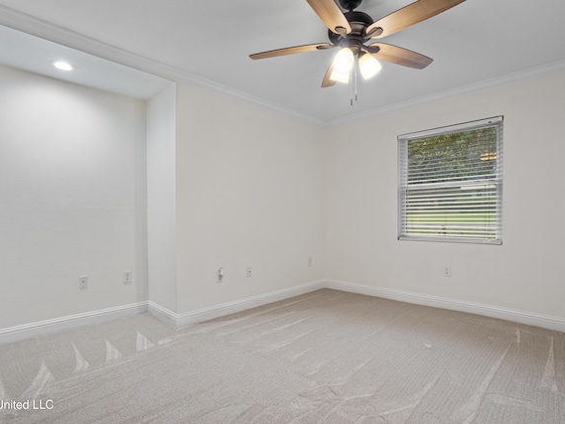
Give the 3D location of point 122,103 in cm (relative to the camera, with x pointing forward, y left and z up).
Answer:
(334, 167, 113)

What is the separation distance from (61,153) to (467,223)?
13.5 feet

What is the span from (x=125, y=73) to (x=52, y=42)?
0.59 m

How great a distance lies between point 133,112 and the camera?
11.2 feet

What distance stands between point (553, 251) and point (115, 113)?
14.5ft

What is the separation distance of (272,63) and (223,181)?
1.28 m

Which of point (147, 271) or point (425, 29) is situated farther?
point (147, 271)

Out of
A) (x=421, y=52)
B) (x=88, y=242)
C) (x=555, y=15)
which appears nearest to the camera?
(x=555, y=15)

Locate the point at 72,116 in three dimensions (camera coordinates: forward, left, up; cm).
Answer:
(301, 197, 90)

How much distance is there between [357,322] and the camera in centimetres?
314

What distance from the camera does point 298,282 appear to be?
4269mm

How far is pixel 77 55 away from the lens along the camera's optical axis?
2.48 metres

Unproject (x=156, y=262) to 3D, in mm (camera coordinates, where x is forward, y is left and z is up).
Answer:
(3340, 1316, -528)

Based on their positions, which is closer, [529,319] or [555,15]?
[555,15]

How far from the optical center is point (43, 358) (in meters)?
2.35

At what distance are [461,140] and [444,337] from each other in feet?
6.82

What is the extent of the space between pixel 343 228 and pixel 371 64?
8.47 ft

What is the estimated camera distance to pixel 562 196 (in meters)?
2.85

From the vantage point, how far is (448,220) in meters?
3.58

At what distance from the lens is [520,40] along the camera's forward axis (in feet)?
7.97

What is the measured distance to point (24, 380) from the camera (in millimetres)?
2047

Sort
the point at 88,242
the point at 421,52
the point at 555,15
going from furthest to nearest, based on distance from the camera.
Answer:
the point at 88,242, the point at 421,52, the point at 555,15
